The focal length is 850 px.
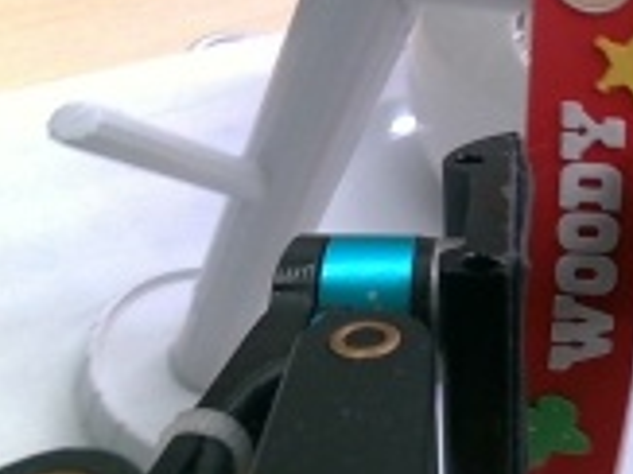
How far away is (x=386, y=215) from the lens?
0.916 feet

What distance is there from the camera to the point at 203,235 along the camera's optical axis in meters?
0.27

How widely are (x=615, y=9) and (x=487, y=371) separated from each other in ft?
0.14

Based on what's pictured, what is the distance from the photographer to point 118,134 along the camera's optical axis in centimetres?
13.4

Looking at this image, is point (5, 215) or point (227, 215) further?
point (5, 215)

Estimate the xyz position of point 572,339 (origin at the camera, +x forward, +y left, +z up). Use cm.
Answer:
(9.1, -2.8, -1.2)

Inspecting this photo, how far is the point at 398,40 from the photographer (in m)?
0.14

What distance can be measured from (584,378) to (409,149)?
21.8cm

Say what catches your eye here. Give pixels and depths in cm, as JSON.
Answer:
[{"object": "red rubber strap printed WOODY", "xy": [576, 289], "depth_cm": 9.1}]

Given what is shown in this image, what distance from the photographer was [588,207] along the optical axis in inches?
3.51

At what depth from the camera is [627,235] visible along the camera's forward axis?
0.292 ft

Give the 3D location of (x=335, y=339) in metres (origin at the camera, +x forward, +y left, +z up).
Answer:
(0.071, -0.002, -0.008)

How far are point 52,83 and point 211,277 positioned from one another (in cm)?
12.7

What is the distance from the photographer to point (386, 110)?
31.6cm

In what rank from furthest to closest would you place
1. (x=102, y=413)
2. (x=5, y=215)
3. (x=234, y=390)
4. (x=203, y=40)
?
1. (x=203, y=40)
2. (x=5, y=215)
3. (x=102, y=413)
4. (x=234, y=390)

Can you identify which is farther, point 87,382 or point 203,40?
point 203,40

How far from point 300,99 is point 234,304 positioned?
59 mm

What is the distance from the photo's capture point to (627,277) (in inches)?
3.53
